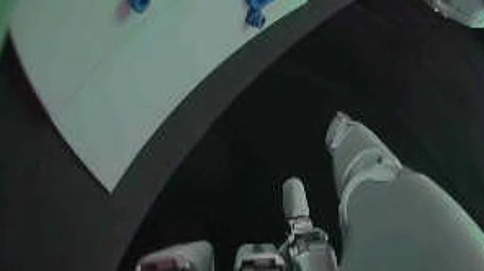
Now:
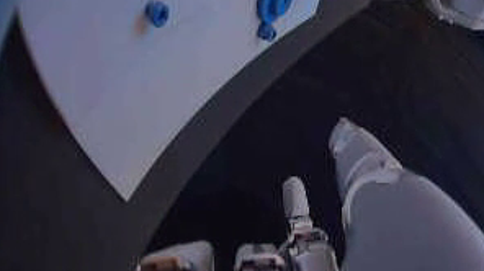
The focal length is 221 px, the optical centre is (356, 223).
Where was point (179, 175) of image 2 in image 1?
[165, 164]
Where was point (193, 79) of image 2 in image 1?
[179, 65]
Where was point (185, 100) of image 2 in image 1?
[170, 87]
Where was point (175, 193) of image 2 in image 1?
[161, 183]
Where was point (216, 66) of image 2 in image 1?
[203, 52]
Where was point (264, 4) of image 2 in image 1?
out of view
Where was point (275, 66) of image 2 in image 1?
[266, 54]
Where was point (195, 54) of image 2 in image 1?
[180, 40]
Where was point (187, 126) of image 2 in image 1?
[173, 114]
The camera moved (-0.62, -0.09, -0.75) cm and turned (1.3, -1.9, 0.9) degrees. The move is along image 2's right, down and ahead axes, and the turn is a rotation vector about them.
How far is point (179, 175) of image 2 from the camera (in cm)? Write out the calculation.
Same point in image 1: (165, 164)
Lens distortion: too large to triangulate
Depth ≈ 25.0 cm
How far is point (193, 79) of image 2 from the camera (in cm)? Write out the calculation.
Same point in image 1: (179, 65)
Lens distortion: too large to triangulate
Depth ≈ 17.7 cm
